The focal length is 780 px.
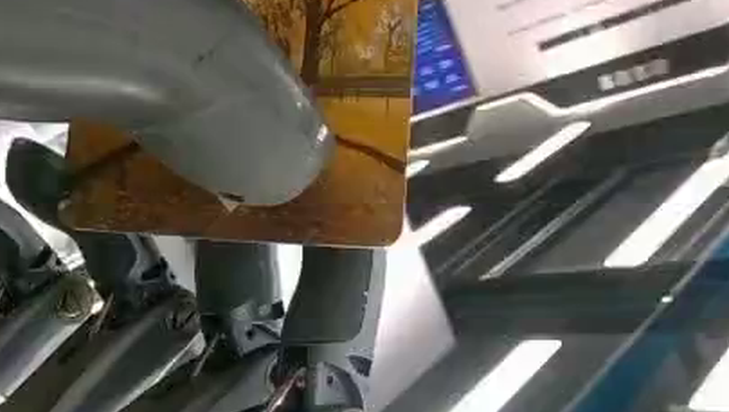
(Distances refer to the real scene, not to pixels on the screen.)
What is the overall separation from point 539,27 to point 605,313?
436.0 centimetres

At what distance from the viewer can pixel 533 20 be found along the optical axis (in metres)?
7.92

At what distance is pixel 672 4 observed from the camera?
23.745 feet

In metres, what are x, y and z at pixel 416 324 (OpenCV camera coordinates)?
(0.274, 0.644, 4.195)

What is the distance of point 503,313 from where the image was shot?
462.4cm

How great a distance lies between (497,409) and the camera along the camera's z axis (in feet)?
10.70

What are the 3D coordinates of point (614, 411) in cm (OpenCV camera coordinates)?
(94.4, 78.2, 297.7)

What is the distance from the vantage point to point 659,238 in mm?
4445

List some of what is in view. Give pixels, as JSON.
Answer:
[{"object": "card", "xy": [353, 27]}]

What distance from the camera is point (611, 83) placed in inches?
306.78

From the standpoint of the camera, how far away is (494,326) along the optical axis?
452.2cm

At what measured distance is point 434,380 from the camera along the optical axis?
4177 mm
